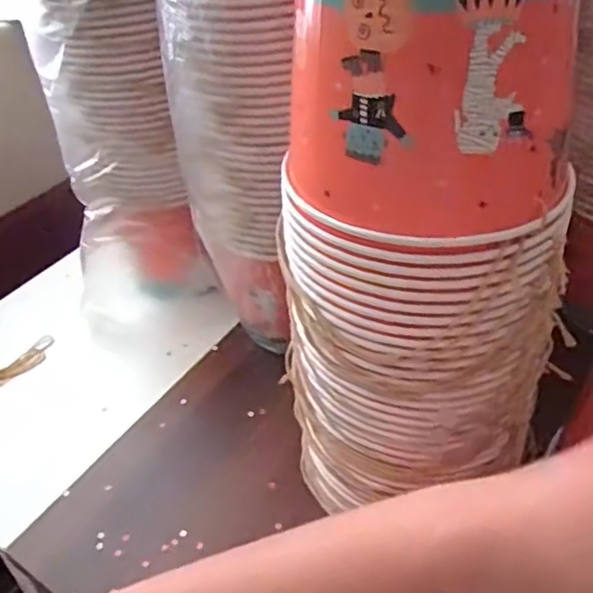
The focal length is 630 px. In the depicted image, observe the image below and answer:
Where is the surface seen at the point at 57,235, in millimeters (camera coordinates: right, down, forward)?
(-298, -76, 770)

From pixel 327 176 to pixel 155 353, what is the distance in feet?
1.363

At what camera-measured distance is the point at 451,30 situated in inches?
10.29

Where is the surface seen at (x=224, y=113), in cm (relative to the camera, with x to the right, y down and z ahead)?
(-5.5, -14.0, 47.0)

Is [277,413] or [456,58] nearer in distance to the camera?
[456,58]

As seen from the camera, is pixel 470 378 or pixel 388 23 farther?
pixel 470 378

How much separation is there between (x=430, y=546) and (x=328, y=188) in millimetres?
172

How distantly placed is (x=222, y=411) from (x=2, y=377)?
0.235m

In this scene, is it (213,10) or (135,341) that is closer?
(213,10)

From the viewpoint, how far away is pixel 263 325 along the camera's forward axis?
62.0cm

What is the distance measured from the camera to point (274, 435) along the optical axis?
56.2cm

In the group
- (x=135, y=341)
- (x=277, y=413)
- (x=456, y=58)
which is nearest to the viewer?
(x=456, y=58)

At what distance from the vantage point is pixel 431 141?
0.287 m

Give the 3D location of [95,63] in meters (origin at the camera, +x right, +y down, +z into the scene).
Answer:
(-0.194, -0.225, 0.585)

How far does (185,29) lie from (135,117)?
14.2 centimetres

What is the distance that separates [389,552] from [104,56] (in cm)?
52.2

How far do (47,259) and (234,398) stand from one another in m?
0.340

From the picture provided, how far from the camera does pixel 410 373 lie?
364 millimetres

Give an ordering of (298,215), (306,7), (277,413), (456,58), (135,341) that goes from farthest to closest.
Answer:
(135,341), (277,413), (298,215), (306,7), (456,58)

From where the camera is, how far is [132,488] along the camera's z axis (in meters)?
0.521

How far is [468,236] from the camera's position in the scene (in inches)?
12.45

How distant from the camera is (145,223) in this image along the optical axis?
621mm

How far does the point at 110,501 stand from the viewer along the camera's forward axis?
0.513 m
